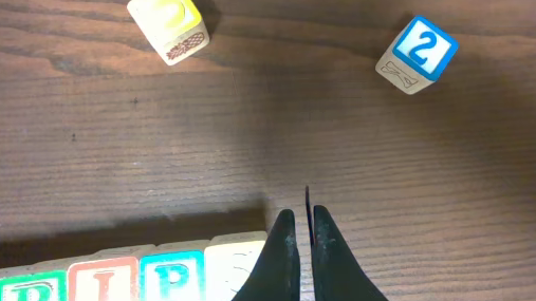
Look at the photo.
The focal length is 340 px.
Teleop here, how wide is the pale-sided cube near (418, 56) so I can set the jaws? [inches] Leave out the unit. 1.2
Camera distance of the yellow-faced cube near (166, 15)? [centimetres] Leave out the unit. 17.9
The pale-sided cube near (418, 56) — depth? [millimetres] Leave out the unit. 188
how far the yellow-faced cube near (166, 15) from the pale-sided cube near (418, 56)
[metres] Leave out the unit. 0.136
